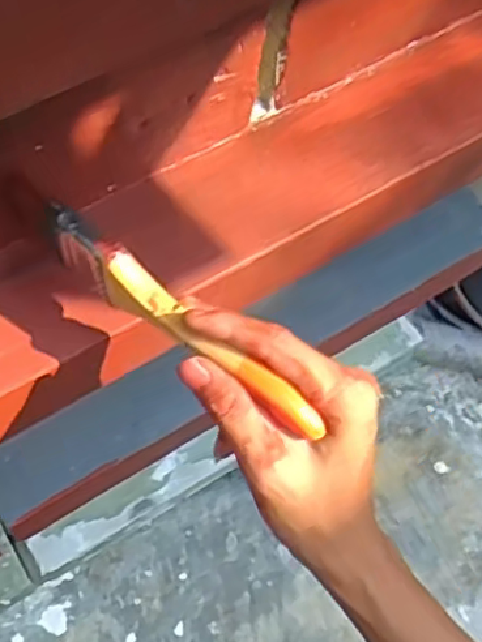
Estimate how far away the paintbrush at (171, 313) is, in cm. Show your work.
Edges: (51, 219), (320, 439)
Actual size across the view: about 17.0 cm
Apparent size = sqrt((320 - 51)^2 + (439 - 219)^2) = 348 px
Focal length: about 760 px
Distance = focal length * actual size / apparent size = 760 * 17.0 / 348 = 37.1 cm
